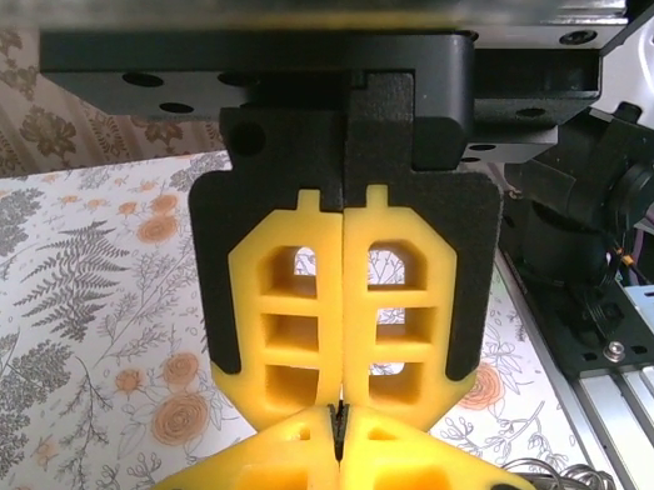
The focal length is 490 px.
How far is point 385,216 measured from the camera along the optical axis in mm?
81

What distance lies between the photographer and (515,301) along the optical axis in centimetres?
38.0

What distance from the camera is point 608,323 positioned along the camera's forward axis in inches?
13.35

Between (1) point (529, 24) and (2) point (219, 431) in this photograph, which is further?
(2) point (219, 431)

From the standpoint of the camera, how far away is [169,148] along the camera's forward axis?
0.642m

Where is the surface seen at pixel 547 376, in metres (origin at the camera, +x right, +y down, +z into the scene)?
(0.152, 0.091, 0.332)

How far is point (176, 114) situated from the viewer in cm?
10.0

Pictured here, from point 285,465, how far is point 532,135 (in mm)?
93

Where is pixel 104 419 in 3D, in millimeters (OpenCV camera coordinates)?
(-156, 122, 337)

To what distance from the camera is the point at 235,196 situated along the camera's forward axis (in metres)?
0.083

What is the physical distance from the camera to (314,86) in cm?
8.4

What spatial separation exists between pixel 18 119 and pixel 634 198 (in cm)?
65.8

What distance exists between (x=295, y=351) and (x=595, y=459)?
11.07 inches

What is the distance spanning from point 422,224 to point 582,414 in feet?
0.971

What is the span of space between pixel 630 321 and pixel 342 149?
1.148 feet

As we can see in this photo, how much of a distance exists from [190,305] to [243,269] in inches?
13.40

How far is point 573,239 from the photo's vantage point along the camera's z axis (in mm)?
338

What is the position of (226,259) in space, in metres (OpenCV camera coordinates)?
(-0.018, 0.003, 0.086)

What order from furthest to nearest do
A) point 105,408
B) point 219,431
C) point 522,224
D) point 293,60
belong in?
1. point 522,224
2. point 105,408
3. point 219,431
4. point 293,60

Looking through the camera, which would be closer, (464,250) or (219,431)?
(464,250)

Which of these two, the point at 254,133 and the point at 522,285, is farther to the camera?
the point at 522,285

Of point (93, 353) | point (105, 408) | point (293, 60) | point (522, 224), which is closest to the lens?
point (293, 60)

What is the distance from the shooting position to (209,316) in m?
0.089
